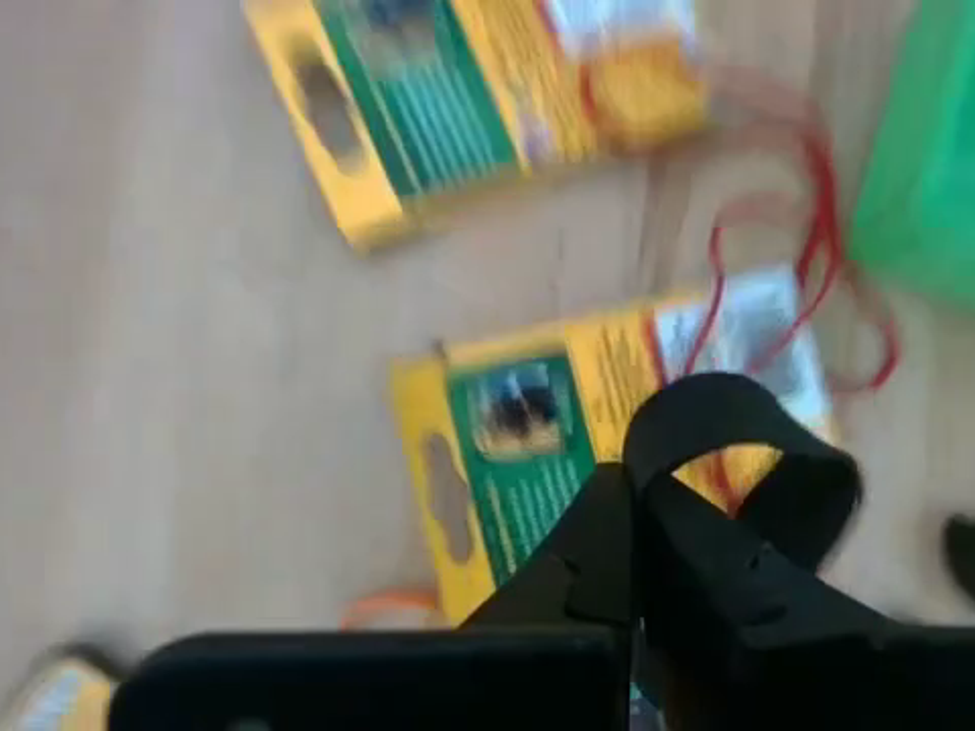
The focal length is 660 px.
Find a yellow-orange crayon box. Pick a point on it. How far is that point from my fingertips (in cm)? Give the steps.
Where the fingertips would meet: pixel (631, 487), depth ≈ 11.0 cm
Yellow-orange crayon box: pixel (449, 94), depth ≈ 17.2 cm
Forward = object depth - fingertip depth = 17.2 - 11.0 = 6.2 cm
Right of the fingertips ≈ -4.2 cm
Down from the fingertips ≈ -9.2 cm
Total distance = √(forward² + right² + down²) = √(6.2² + (-4.2)² + (-9.2)²) = 11.9 cm
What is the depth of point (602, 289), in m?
0.185
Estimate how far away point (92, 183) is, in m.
0.169
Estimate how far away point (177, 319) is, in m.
0.169
